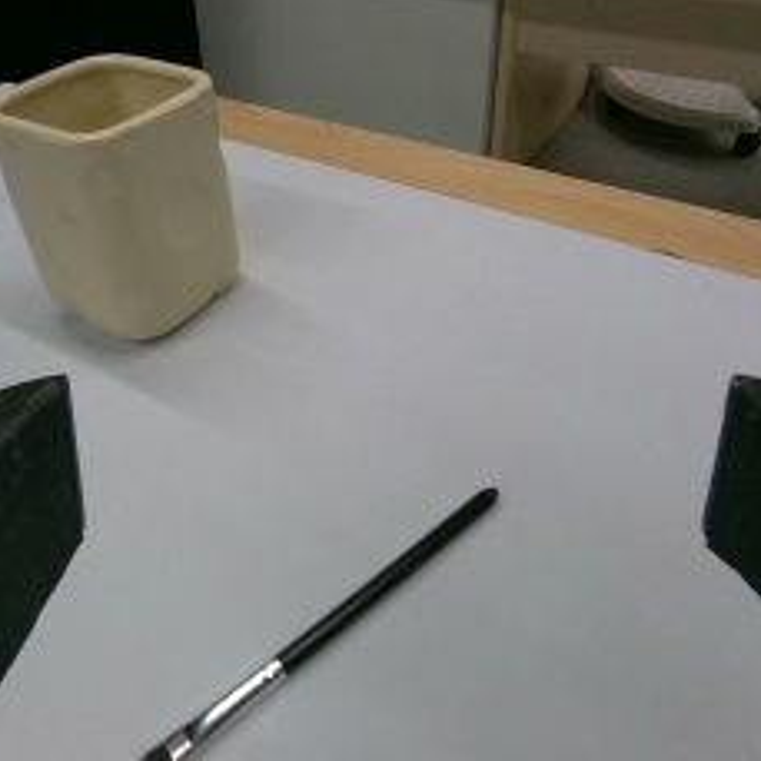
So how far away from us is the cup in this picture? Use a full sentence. The depth of the cup is 0.292 metres.
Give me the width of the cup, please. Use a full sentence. A gripper closing on the cup needs an opening of about 0.095 metres.
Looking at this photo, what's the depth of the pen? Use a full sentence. In this image, the depth of the pen is roughly 0.214 metres.
